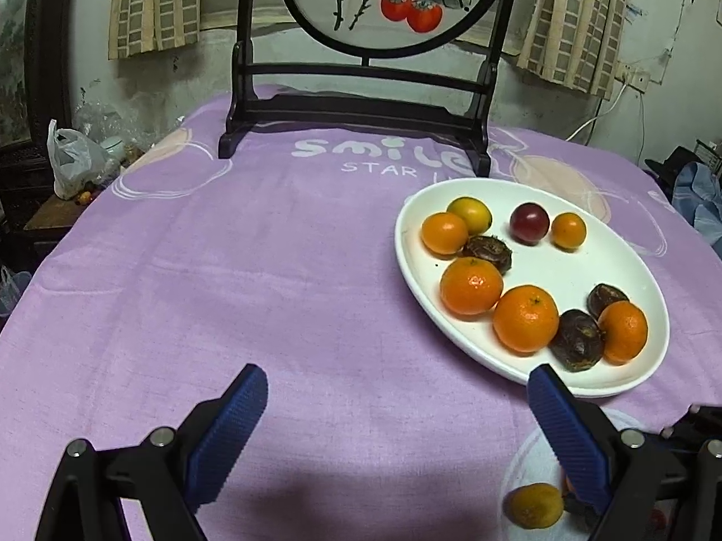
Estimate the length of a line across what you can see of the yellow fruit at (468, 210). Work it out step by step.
Real span ≈ 3.7 cm
Opposite edges: (457, 199), (487, 229)
Span in the image = √((487 − 457)² + (229 − 199)²) = 42 px
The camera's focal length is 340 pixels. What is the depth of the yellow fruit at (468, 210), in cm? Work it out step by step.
Distance from the camera = focal length × real span / span in the image = 340 × 3.7 / 42 = 30.0 cm
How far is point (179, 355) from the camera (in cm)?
17.9
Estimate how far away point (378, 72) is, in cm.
39.8
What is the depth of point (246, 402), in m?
0.092
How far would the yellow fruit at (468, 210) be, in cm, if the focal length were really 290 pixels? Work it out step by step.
Distance from the camera = focal length × real span / span in the image = 290 × 3.7 / 42 = 25.5 cm
